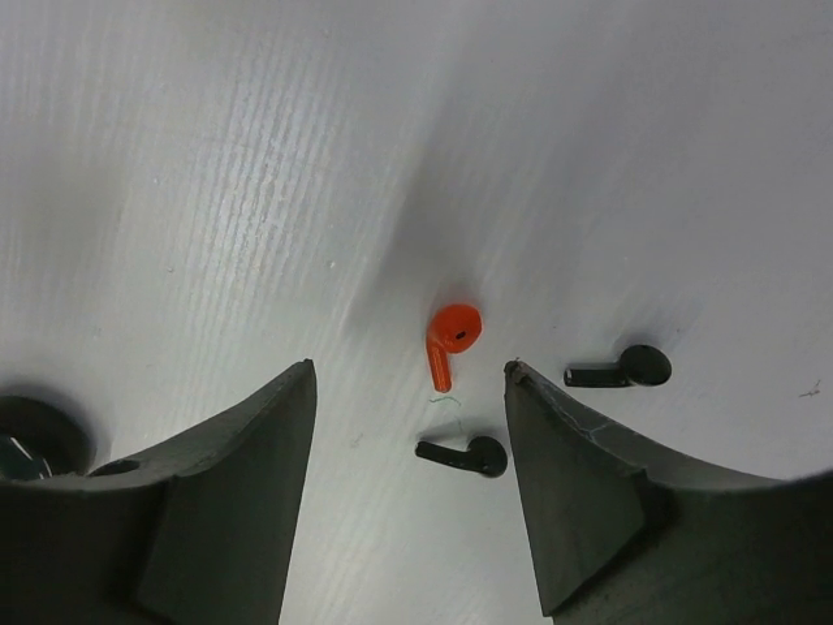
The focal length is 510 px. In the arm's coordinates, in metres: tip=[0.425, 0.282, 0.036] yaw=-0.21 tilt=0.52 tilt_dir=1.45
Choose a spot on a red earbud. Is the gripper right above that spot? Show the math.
Red earbud: at (456, 328)
Where the gripper would land: (414, 339)
Error right in the image ≈ 0.014 m
Error up in the image ≈ 0.008 m
Image right, in the arm's axes = (cos(yaw), sin(yaw)) = (cos(-0.21), sin(-0.21)) = (0.978, -0.208)
Image up, in the arm's axes = (-sin(yaw), cos(yaw)) = (0.208, 0.978)
Move = error right * image right + error up * image up = 0.014 * (0.978, -0.208) + 0.008 * (0.208, 0.978) = (0.015, 0.005) m
New position = tip + move = (0.425, 0.282) + (0.015, 0.005) = (0.440, 0.287) m
Distance to move = sqrt(0.015^2 + 0.005^2) = 0.016 m
Lined up (within 0.02 m)? 0.016 < 0.02, so yes
